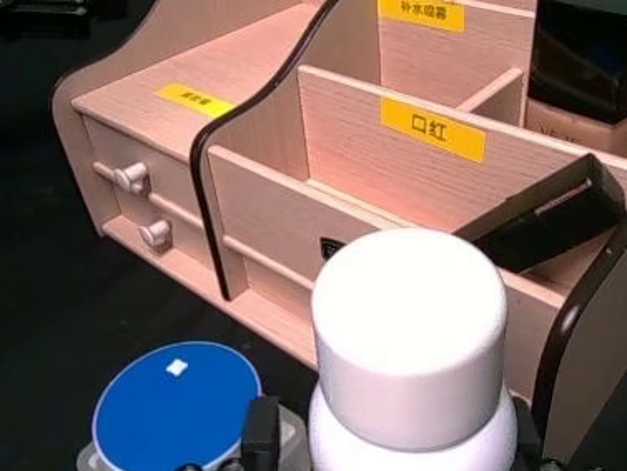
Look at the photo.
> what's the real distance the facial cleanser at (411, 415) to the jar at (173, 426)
About 11.7 cm apart.
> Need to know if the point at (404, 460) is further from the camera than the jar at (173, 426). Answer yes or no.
No
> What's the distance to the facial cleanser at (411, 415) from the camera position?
It's 11.0 cm away.
